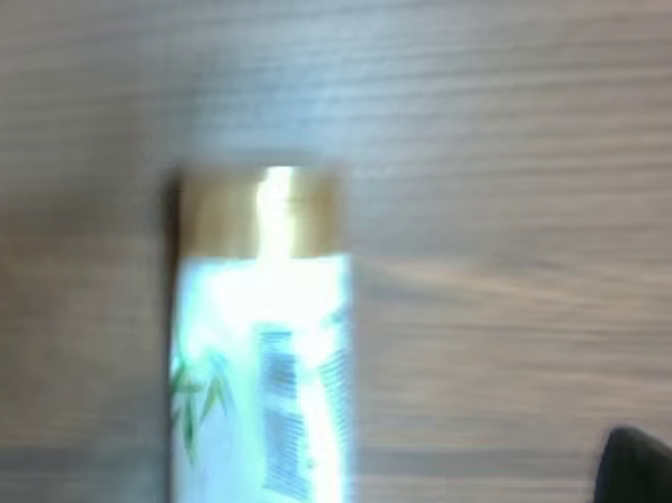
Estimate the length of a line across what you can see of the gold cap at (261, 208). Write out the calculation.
Actual span ≈ 2.3 cm
Endpoints: (261, 167), (261, 255)
Span in the image = 255 - 167 = 88 px
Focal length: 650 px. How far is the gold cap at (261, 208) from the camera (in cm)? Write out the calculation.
Distance from the camera = focal length × actual span / span in the image = 650 × 2.3 / 88 = 17.0 cm
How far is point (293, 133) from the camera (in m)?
0.22
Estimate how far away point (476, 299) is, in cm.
23.1
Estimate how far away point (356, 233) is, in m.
0.22
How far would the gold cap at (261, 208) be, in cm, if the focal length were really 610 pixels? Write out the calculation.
Distance from the camera = focal length × actual span / span in the image = 610 × 2.3 / 88 = 15.9 cm
